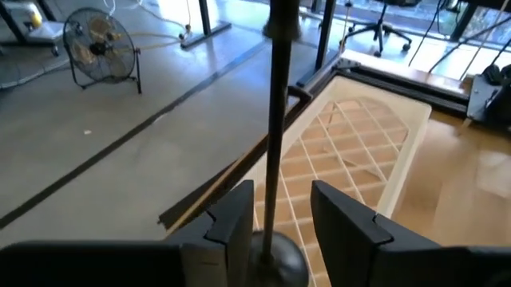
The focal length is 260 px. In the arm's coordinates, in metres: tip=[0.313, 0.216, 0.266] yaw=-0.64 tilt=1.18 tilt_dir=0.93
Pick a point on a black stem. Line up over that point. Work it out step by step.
Black stem: pixel (279, 119)
Spot straight below the gripper: (281, 191)
Error right in the image ~ -0.003 m
Error up in the image ~ 0.006 m
Image right, in the arm's axes = (cos(yaw), sin(yaw)) = (cos(-0.64), sin(-0.64)) = (0.802, -0.597)
Image up, in the arm's axes = (-sin(yaw), cos(yaw)) = (0.597, 0.802)
Move = error right * image right + error up * image up = -0.003 * (0.802, -0.597) + 0.006 * (0.597, 0.802) = (0.001, 0.007) m
New position = tip + move = (0.313, 0.216) + (0.001, 0.007) = (0.314, 0.223) m
Length of the move = sqrt(0.001**2 + 0.007**2) = 0.007 m
Lined up already (within 0.02 m)? 0.007 < 0.02, so yes
